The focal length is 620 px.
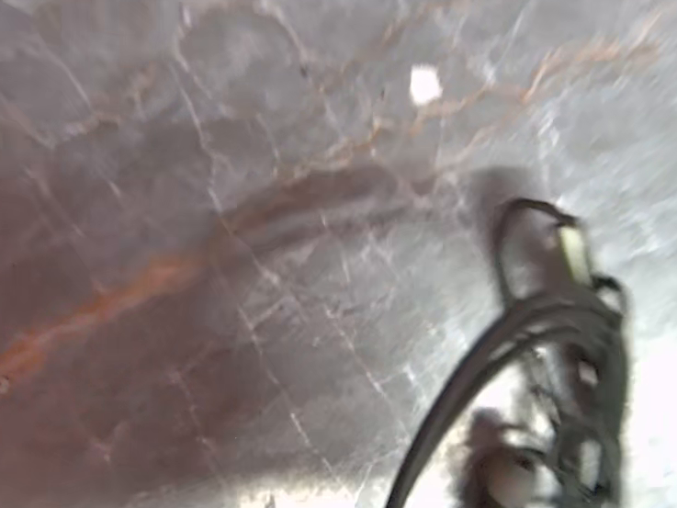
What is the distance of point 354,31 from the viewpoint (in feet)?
0.424

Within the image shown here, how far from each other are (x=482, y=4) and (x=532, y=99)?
0.022 metres

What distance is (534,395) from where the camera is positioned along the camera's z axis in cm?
13.9

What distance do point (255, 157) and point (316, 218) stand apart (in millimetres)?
18

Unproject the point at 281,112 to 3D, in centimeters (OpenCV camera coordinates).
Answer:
(-1.2, -2.8, 13.1)

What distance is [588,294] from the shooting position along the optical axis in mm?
136

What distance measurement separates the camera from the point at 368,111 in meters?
0.131

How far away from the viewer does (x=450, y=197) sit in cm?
13.4

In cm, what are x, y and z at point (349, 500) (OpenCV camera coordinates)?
(0.3, 5.1, 14.2)

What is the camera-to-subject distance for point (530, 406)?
13.9cm

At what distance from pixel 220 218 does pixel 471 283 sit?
0.056 m

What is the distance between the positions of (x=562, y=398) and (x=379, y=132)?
6.9 centimetres

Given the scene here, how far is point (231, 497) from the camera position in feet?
0.462

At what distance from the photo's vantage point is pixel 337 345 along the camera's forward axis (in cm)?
13.7

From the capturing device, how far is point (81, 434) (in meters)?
0.138

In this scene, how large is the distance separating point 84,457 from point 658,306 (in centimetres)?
13.1

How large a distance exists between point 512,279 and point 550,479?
4.4 cm

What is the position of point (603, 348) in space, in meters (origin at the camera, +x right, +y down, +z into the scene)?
(0.060, 0.020, 0.137)
